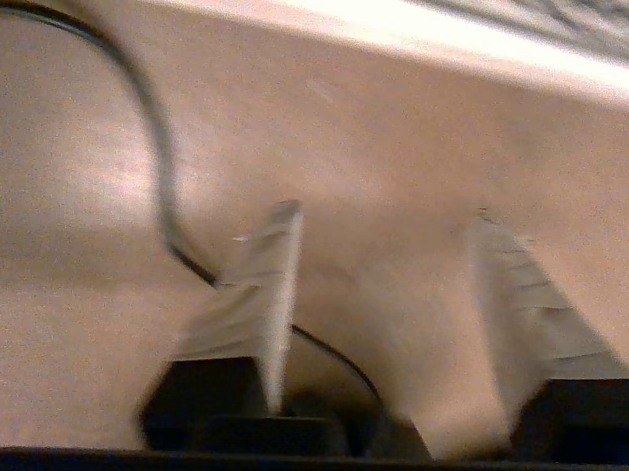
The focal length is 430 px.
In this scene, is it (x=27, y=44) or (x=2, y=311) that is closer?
(x=27, y=44)

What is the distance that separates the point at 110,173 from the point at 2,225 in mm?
82

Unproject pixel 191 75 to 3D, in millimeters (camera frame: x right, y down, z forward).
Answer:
(-82, -108, 293)

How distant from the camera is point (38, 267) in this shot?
13.73 inches

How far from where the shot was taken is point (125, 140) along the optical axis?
307 mm

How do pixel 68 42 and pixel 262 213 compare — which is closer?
pixel 68 42

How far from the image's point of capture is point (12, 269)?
34.2 centimetres

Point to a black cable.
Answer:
(164, 152)

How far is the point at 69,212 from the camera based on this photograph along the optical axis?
12.92 inches

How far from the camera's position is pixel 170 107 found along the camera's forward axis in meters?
0.303

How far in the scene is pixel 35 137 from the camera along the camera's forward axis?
0.284 meters

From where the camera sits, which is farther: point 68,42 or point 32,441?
point 32,441

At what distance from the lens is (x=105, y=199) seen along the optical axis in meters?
0.332

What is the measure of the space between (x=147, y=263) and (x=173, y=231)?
0.041 metres

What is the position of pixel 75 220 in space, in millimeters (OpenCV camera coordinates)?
(-180, -12, 334)

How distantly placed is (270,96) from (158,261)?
179 mm

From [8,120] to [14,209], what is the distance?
2.68 inches

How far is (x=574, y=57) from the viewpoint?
318 mm
